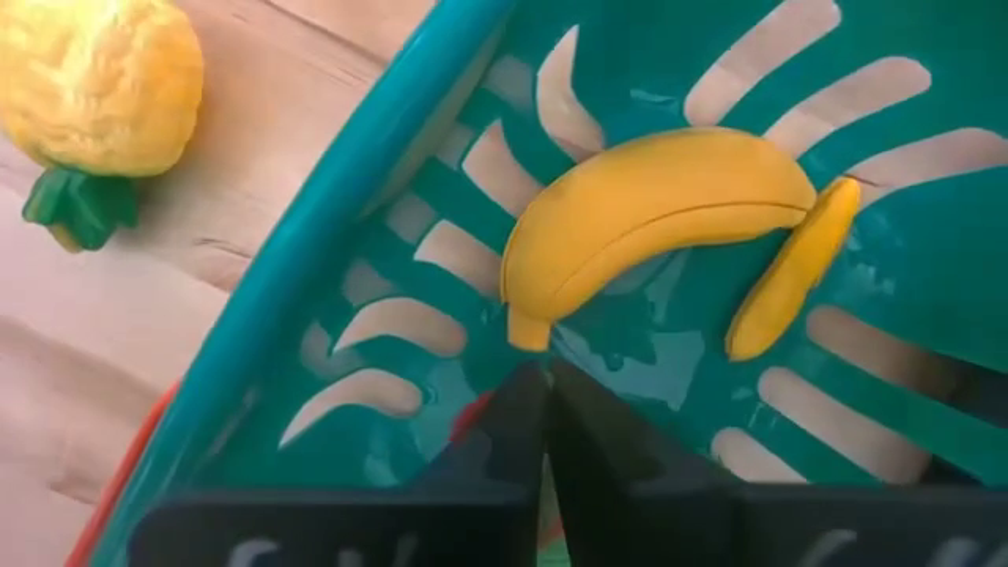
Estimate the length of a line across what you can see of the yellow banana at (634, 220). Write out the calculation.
Physical size ≈ 8.7 cm
Endpoints: (501, 286), (777, 150)
Size in the image = √((777 - 501)² + (286 - 150)²) = 308 px
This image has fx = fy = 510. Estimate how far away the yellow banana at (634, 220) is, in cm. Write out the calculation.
Depth = focal length × physical size / size in the image = 510 × 8.7 / 308 = 14.4 cm
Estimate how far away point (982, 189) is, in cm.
16.1
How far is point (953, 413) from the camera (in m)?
0.168
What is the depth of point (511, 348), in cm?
16.9
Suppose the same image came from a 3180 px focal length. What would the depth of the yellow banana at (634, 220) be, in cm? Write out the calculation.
Depth = focal length × physical size / size in the image = 3180 × 8.7 / 308 = 89.8 cm
